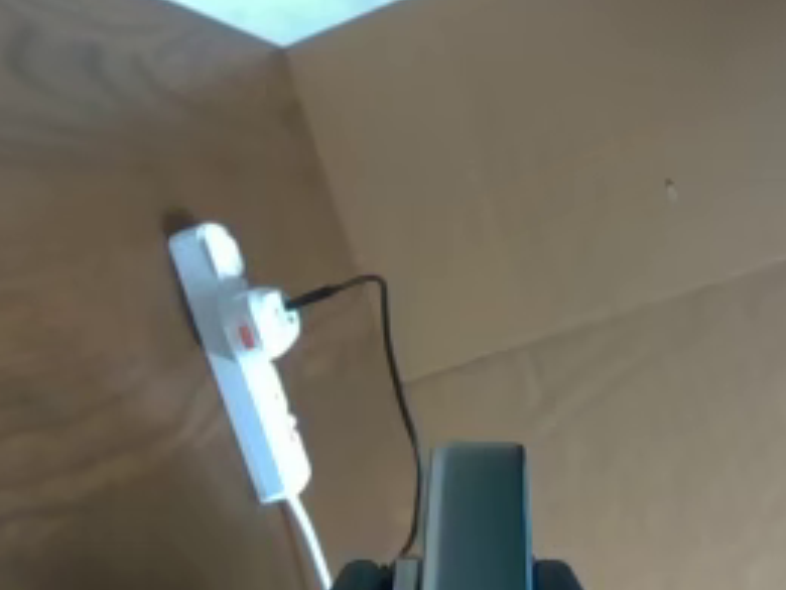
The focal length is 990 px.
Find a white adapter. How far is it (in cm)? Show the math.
Pixel: (249, 325)
Edge pixels: (210, 224), (306, 482)
Span in pixels = √((306 − 210)² + (482 − 224)²) = 275 px
Real span ≈ 20.5 cm
Distance from the camera = focal length × real span ÷ span in pixels = 990 × 20.5 ÷ 275 = 73.8 cm
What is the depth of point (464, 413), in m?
1.12
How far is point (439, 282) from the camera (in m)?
1.11
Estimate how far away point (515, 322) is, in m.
1.10
